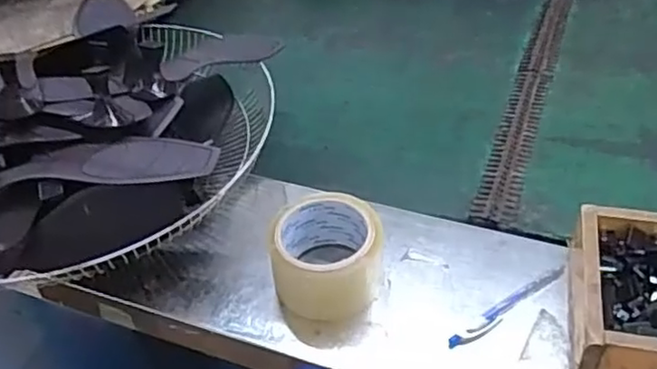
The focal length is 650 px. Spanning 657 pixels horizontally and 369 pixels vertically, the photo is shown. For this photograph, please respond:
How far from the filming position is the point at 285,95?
2.912 feet

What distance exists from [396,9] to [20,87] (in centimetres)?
64.6

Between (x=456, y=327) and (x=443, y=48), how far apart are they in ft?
1.685

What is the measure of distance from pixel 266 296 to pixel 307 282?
0.149 ft

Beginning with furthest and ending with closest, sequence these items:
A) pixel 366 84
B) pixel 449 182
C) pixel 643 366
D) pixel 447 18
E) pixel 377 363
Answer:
pixel 447 18 → pixel 366 84 → pixel 449 182 → pixel 377 363 → pixel 643 366

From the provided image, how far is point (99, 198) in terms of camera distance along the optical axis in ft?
1.797

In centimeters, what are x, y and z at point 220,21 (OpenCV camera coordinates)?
(-17.6, -26.6, 105.5)

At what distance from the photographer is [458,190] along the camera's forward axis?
71.5cm

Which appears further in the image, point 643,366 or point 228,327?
point 228,327

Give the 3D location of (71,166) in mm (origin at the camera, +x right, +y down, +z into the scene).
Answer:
(-217, -15, 548)

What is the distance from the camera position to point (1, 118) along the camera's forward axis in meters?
0.609

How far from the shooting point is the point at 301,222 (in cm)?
60.0

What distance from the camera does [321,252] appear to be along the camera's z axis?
0.619 m

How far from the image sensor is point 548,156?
28.94 inches

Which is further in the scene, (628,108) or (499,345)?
(628,108)

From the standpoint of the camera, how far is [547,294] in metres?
0.572

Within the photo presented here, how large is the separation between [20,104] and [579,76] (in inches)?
25.80

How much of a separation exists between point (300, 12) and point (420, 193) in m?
0.495

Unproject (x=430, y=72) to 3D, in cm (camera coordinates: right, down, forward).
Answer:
(14.2, -15.6, 90.3)

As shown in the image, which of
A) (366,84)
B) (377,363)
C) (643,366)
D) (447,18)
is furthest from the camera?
(447,18)

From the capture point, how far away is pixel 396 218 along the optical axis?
0.640 meters

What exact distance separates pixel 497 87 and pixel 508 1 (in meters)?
0.244

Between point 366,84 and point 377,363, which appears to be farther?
point 366,84
